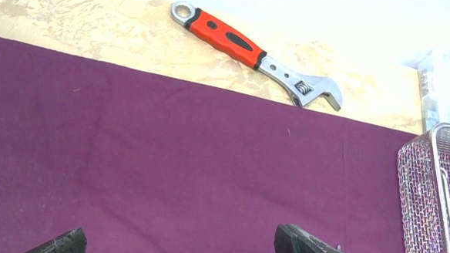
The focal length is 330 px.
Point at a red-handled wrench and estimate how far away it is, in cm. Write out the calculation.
Position in the image: (305, 88)
Endpoints: (172, 16), (340, 106)
Apparent span = √((340 − 172)² + (106 − 16)²) = 191 px
True span ≈ 24.9 cm
Depth = focal length × true span / apparent span = 330 × 24.9 / 191 = 43.0 cm
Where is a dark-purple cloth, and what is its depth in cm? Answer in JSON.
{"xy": [35, 142], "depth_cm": 34.2}
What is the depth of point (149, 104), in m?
0.383
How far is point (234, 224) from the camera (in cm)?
36.7
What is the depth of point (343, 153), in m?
0.424
